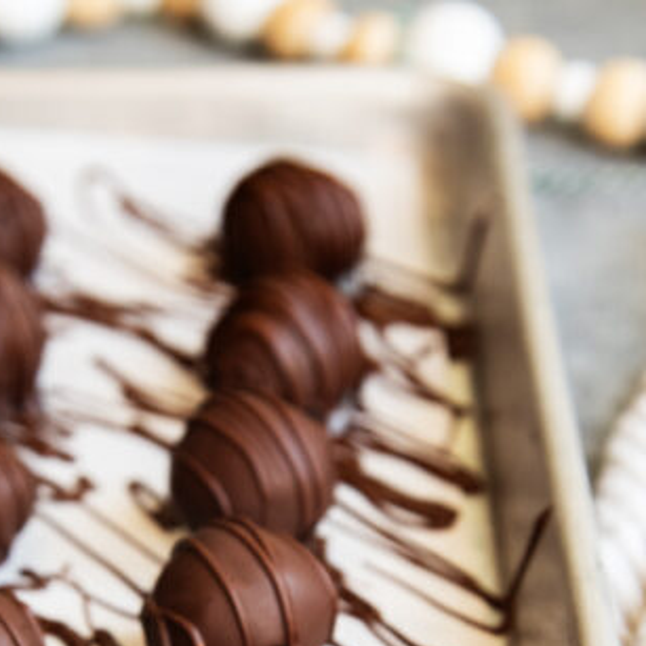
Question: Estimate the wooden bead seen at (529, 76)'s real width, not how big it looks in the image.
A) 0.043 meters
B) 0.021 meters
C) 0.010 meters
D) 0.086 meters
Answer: B)

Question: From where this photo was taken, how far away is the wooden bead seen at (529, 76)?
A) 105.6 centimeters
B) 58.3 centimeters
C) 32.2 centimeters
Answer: B)

